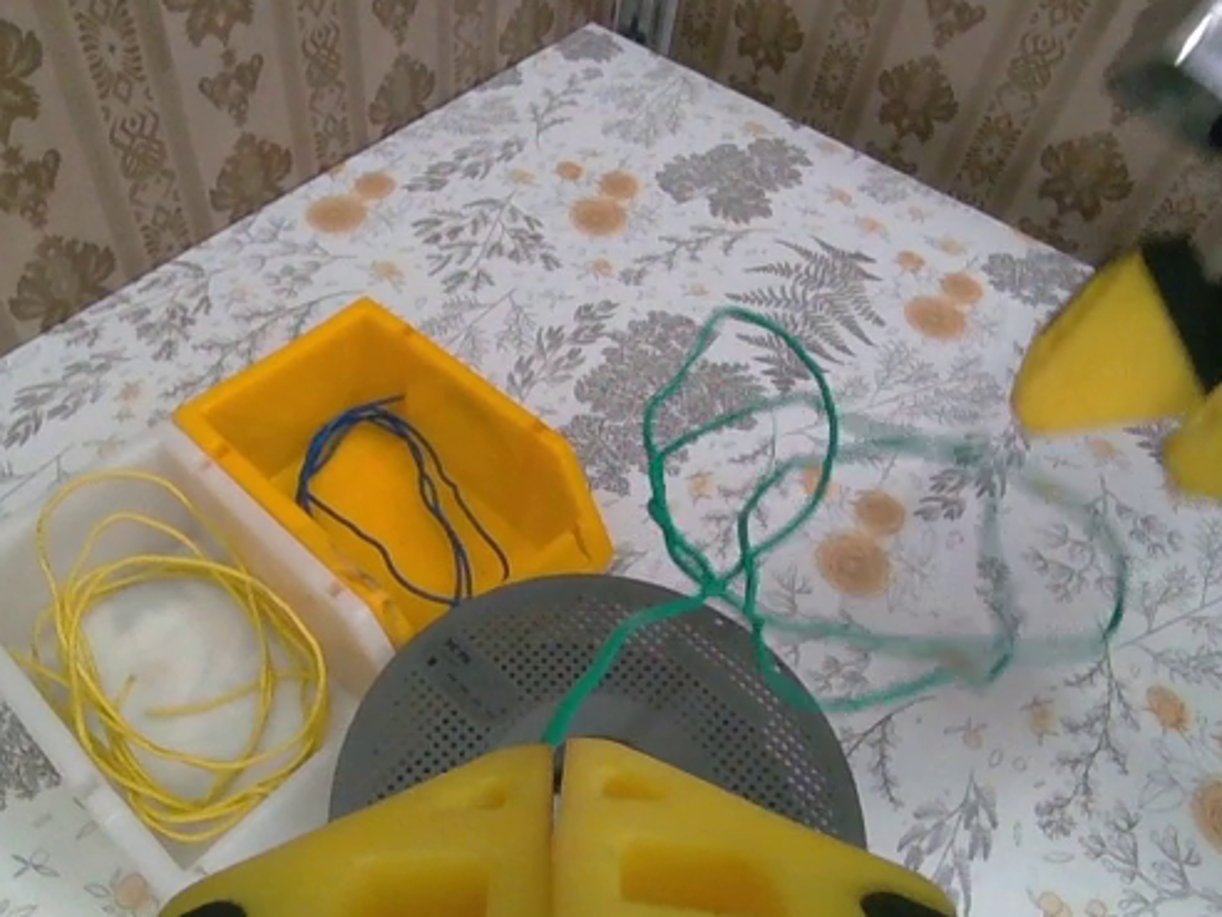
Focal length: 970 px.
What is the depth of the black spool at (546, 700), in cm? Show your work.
Real span ≈ 18.0 cm
Edge pixels: (369, 691), (821, 715)
Span in the image = √((821 - 369)² + (715 - 691)²) = 453 px
Distance = focal length · real span / span in the image = 970 · 18.0 / 453 = 38.5 cm
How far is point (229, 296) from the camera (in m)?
0.608
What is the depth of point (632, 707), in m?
0.385
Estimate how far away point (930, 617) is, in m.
0.497
